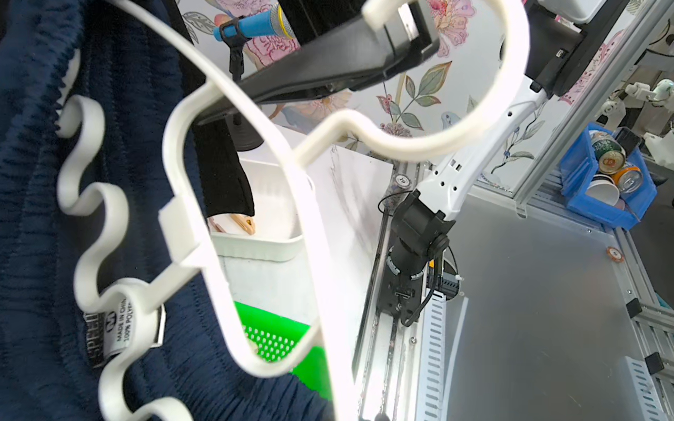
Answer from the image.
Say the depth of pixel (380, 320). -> approx. 54.3 centimeters
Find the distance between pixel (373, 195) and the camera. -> approx. 73.3 centimeters
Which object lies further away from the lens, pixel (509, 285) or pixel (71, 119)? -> pixel (509, 285)
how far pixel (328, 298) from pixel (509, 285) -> approx. 65.7 centimeters
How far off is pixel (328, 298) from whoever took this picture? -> approx. 8.6 centimeters
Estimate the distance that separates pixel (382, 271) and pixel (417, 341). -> approx. 12.6 centimeters
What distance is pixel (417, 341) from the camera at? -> approx. 52.8 centimeters
